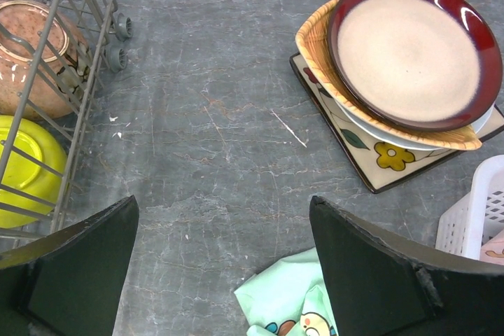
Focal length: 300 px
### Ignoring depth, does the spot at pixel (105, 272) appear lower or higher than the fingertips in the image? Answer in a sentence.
In the image, the spot at pixel (105, 272) appears lower than the fingertips.

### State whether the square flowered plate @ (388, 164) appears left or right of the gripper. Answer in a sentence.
From the hand's current position, the square flowered plate @ (388, 164) is to the right.

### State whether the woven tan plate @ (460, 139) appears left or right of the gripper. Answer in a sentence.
From the hand's current position, the woven tan plate @ (460, 139) is to the right.

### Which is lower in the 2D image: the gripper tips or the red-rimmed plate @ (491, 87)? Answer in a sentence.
The gripper tips are lower in the 2D image.

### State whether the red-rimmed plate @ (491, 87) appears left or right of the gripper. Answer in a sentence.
From the hand's current position, the red-rimmed plate @ (491, 87) is to the right.

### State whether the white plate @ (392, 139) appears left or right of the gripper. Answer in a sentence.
From the hand's current position, the white plate @ (392, 139) is to the right.

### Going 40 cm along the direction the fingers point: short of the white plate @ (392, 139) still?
no

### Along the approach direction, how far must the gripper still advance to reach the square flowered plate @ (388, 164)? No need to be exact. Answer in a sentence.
Projected onto the approach axis, the distance from the fingertips to the square flowered plate @ (388, 164) comes to 16 cm.

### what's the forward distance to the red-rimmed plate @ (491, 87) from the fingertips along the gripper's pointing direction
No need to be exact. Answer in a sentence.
In the pointing direction, the distance still to close between the jaws and the red-rimmed plate @ (491, 87) is 20 cm.

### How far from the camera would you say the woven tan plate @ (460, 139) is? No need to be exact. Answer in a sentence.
The distance from the camera to the woven tan plate @ (460, 139) is 32 cm.

